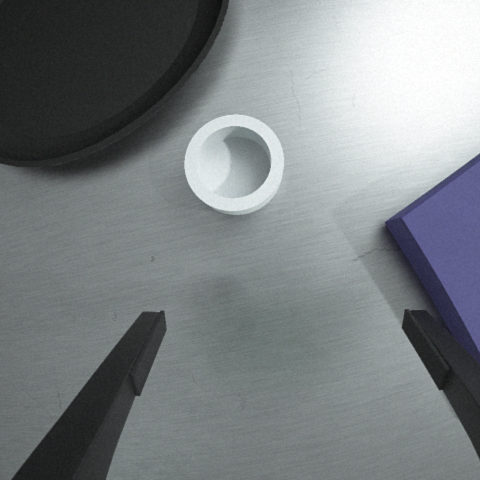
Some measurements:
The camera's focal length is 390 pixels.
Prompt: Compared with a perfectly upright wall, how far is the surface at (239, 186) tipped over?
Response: about 90 degrees

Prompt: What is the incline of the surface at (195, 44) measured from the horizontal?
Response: about 26 degrees

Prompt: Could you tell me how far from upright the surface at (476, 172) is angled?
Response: about 90 degrees

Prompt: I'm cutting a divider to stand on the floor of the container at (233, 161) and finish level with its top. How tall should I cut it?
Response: about 1.3 cm

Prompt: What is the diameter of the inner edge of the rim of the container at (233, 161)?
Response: about 2.8 cm

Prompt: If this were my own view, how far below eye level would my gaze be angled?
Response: about 85 degrees

